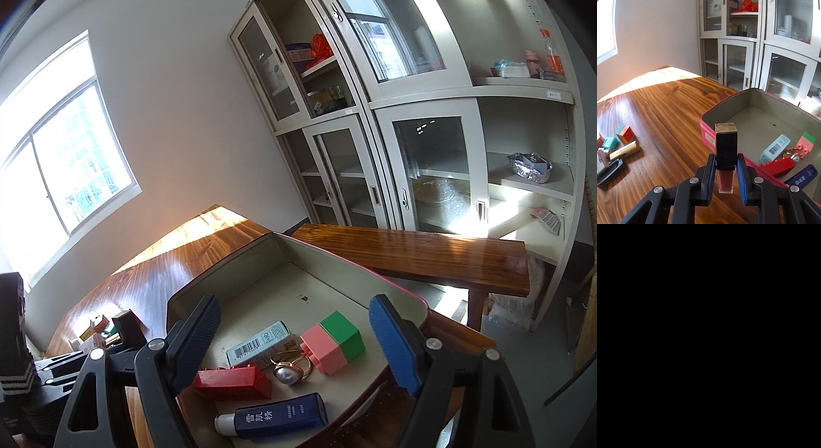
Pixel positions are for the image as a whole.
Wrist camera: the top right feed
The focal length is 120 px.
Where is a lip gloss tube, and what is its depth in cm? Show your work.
Position in the image: (726, 150)
Edge pixels: (715, 158), (737, 158)
Apparent size = 737 - 715 = 22 px
Real size ~ 2.0 cm
Distance from the camera = focal length * real size / apparent size = 120 * 2.0 / 22 = 10.9 cm
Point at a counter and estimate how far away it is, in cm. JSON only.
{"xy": [658, 117], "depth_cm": 28.5}
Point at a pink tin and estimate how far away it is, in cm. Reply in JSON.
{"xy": [707, 136], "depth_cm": 19.6}
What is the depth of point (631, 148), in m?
0.187
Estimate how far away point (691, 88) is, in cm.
39.3
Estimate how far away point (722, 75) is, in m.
1.287
